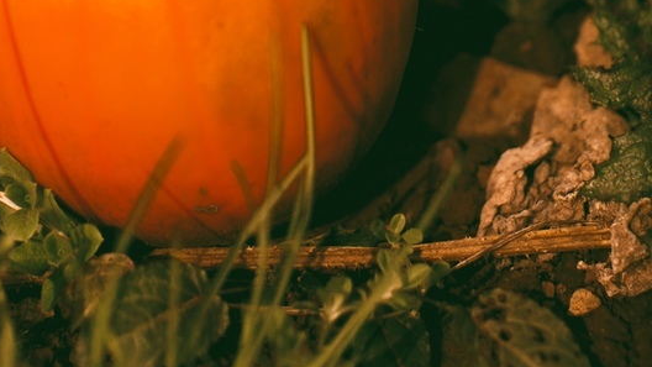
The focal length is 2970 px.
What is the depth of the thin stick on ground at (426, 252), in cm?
109.4
